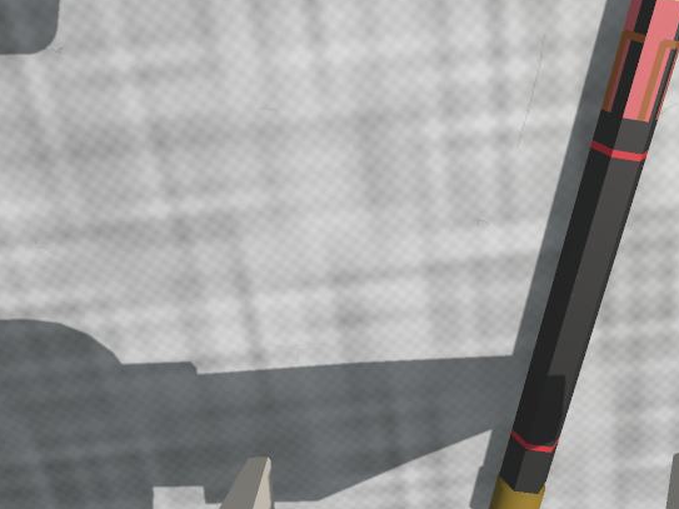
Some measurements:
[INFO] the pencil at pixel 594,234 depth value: 135 millimetres.
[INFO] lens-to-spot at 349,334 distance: 157 millimetres.
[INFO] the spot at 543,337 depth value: 148 millimetres.
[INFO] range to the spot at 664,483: 168 millimetres.
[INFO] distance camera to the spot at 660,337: 153 millimetres.
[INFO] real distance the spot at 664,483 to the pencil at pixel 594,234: 68 millimetres.
